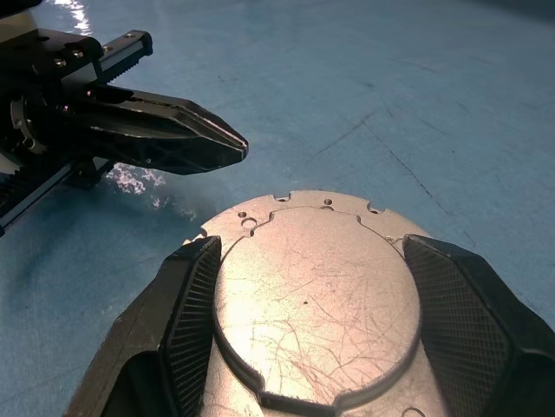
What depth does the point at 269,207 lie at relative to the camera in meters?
0.123

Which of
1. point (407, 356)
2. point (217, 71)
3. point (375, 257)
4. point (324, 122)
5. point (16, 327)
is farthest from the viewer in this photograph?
point (217, 71)

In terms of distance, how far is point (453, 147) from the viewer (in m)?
0.203

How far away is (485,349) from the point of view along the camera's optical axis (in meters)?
0.065

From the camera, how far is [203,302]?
8.4cm

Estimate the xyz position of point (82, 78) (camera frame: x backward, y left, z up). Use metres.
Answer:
(-0.143, 0.081, 0.054)

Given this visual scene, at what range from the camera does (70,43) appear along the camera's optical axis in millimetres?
138

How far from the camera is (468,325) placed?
71mm

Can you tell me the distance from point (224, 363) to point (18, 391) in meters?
0.083

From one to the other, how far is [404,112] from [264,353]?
7.89 inches

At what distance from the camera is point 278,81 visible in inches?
10.52

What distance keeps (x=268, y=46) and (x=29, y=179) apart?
247 mm

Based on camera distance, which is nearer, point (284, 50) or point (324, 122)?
point (324, 122)

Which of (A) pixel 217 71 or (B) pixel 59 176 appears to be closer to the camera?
(B) pixel 59 176

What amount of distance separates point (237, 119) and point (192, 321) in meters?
0.175

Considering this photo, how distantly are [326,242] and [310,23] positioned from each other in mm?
328

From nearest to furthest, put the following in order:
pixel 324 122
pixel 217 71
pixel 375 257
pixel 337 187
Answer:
pixel 375 257 < pixel 337 187 < pixel 324 122 < pixel 217 71

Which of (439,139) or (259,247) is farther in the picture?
(439,139)

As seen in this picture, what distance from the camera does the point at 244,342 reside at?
0.081 meters

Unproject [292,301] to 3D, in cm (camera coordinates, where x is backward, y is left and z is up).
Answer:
(-9.0, -0.5, -2.4)

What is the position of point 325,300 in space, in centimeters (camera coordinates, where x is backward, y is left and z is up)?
(-8.9, -1.3, -2.4)

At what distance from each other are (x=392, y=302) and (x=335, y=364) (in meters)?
0.023

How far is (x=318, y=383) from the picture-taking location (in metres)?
0.075
